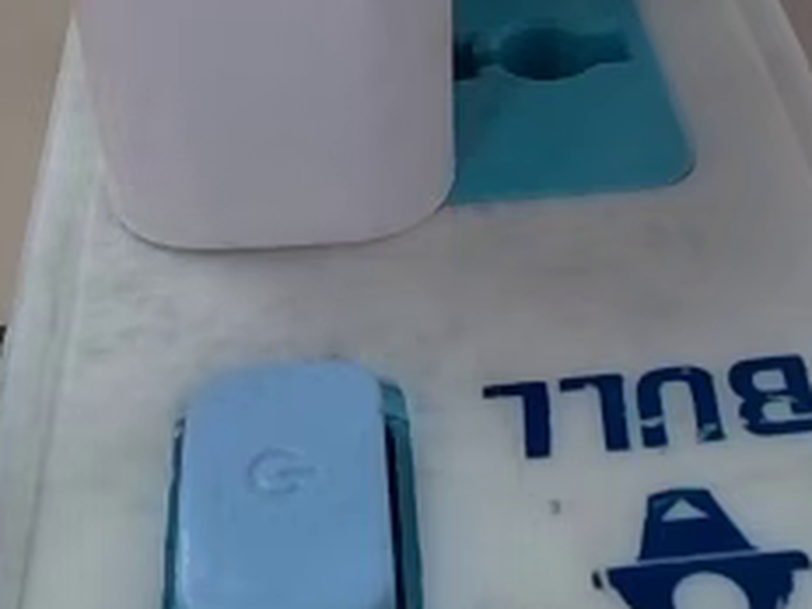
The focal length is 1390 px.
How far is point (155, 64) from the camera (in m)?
0.084
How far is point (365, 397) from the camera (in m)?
0.077
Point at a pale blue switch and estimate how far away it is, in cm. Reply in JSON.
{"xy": [285, 554], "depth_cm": 6.9}
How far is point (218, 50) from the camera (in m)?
0.083
